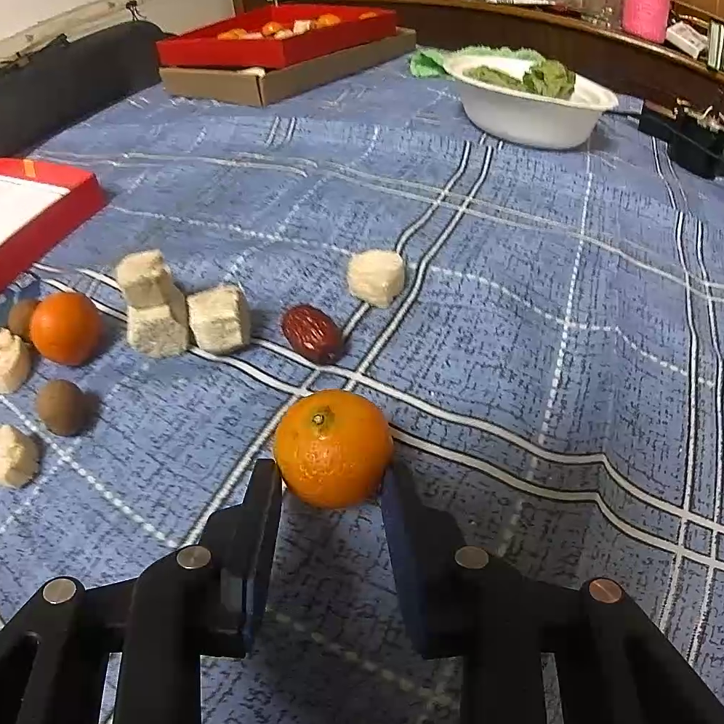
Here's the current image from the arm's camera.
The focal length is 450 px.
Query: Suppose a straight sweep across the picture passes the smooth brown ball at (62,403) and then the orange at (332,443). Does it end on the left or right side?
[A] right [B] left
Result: A
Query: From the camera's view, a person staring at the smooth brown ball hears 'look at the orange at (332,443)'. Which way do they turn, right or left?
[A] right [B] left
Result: A
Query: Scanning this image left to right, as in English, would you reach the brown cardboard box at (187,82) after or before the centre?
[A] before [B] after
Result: A
